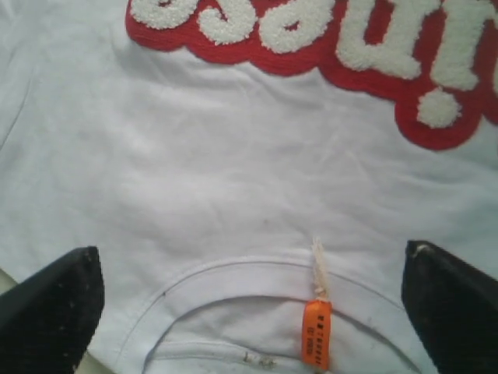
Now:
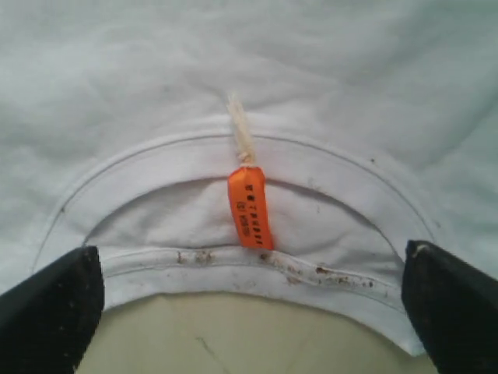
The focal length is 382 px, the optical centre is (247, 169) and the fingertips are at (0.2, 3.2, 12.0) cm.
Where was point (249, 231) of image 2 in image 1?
[312, 352]
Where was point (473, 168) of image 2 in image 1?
out of view
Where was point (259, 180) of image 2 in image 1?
[328, 312]
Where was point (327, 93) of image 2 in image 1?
[393, 253]
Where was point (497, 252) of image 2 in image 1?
out of view
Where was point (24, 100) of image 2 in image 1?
[159, 207]
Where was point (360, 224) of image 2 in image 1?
[406, 367]
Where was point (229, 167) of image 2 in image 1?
[304, 293]
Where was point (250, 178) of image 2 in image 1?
[323, 310]
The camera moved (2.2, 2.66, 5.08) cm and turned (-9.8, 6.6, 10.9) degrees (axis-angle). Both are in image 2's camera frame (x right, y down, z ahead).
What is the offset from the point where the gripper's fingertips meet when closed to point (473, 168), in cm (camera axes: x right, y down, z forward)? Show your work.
Match in image 1: out of view, so can't triangulate
Depth by eye ≈ 16.2 cm
Right of the camera = (x - centre x) * depth / focal length = (473 - 247) * 16.2 / 382 = 9.6 cm
Down from the camera = (y - centre y) * depth / focal length = (168 - 169) * 16.2 / 382 = 0.0 cm
Offset = (right, down, depth) - fingertips = (9.6, 0.0, 16.2) - (0.2, 3.2, 12.0) = (9.4, -3.2, 4.2) cm
Would closing now pinch that exact spot? no
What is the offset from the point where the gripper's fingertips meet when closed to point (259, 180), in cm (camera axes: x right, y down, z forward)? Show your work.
Match in image 1: (328, 312)
Lens distortion: small
With the camera's turn undone = (328, 312) rotated by (9.8, -6.6, -10.9) degrees = (298, 227)
Disparity in y = 227 - 180 = 47 px
Pixels from centre = 227 - 169 = 58 px
Depth = (focal length * move down - pixels from centre * move ahead) / disparity = (382 * 2.66 - 58 * 5.08) / 47 = (1016.12 - 294.64) / 47 = 721.48 / 47 = 15.4 cm
Right of the camera = (x - centre x) * depth / focal length = (259 - 247) * 15.4 / 382 = 0.5 cm
Down from the camera = (y - centre y) * depth / focal length = (180 - 169) * 15.4 / 382 = 0.4 cm
Offset = (right, down, depth) - fingertips = (0.5, 0.4, 15.4) - (0.2, 3.2, 12.0) = (0.3, -2.8, 3.4) cm
Would closing now pinch that exact spot? no
